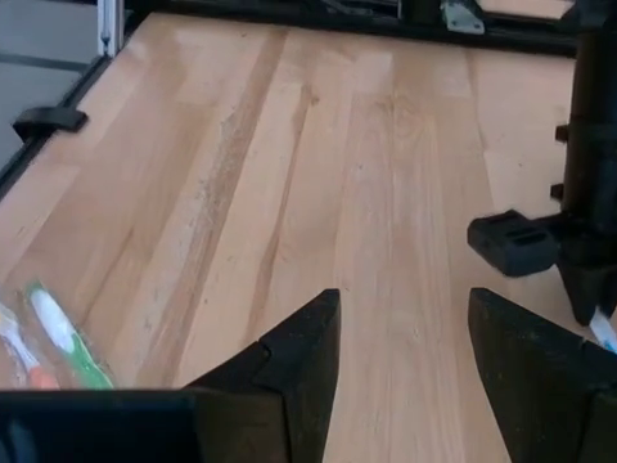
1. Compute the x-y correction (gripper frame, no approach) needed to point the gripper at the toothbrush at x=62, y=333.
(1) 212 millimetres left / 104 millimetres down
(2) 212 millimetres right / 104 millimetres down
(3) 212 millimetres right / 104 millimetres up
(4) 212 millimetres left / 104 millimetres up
1
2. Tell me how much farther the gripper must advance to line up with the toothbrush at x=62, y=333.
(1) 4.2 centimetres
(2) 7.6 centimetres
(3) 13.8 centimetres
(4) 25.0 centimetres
3
